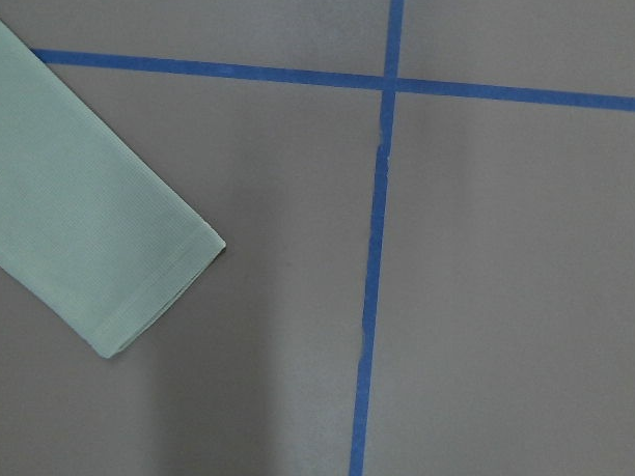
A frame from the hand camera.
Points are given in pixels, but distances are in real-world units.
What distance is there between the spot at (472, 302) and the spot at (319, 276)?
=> Going straight from the spot at (472, 302) to the spot at (319, 276) covers 11.6 centimetres.
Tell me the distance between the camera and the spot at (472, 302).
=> The spot at (472, 302) lies at roughly 35.7 centimetres from the camera.
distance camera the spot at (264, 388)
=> The distance from the camera to the spot at (264, 388) is 36.1 centimetres.
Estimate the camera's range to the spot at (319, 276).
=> The camera depth at the spot at (319, 276) is 35.8 centimetres.
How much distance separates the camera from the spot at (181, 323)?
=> The camera depth at the spot at (181, 323) is 36.0 centimetres.
